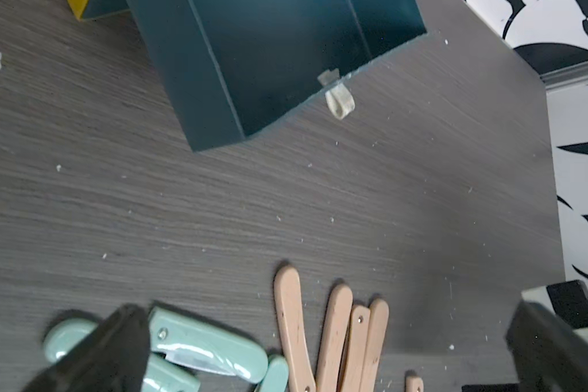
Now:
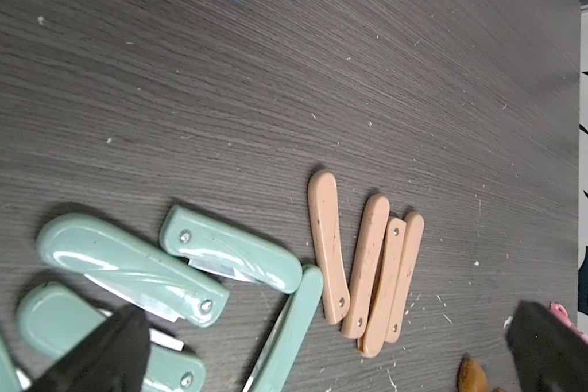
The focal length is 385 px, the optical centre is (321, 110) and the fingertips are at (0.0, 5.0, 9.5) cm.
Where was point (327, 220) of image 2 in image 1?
[291, 312]
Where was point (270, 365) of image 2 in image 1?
out of view
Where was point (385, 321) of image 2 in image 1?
out of view
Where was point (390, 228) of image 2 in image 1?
[354, 316]
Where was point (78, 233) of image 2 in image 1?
[76, 335]
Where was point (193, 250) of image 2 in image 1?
[169, 346]
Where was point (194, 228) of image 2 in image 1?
[170, 326]
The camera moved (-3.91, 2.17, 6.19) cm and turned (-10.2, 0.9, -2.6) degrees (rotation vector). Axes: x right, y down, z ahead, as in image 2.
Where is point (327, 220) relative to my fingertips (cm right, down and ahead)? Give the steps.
Match in image 1: (291, 312)
Lens distortion: small
With the camera's turn undone = (291, 312) rotated by (10.2, -0.9, 2.6) degrees = (280, 230)
Disparity in x = 280 - 327 = -47 px
Pixels from centre = 280 - 321 = -41 px
Depth = (focal length · move right - pixels from centre · move ahead) / disparity = (385 · (-3.91) - (-41) · 6.19) / (-47) = (-1505.35 - (-253.79)) / (-47) = -1251.56 / (-47) = 26.6 cm
Right of the camera ≈ 0.4 cm
Down from the camera ≈ 7.1 cm
Offset = (right, down, depth) - fingertips = (0.4, 7.1, 26.6) - (0.0, 5.0, 9.5) = (0.4, 2.1, 17.1) cm
Is that point where the fingertips would close? no
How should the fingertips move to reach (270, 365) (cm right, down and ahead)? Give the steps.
Match in image 1: out of view, so can't triangulate
Depth by eye ≈ 23.2 cm
Right of the camera ≈ -3.1 cm
Down from the camera ≈ 14.4 cm
Offset = (right, down, depth) - fingertips = (-3.1, 14.4, 23.2) - (0.0, 5.0, 9.5) = (-3.1, 9.4, 13.7) cm
Is that point where the fingertips would close? no
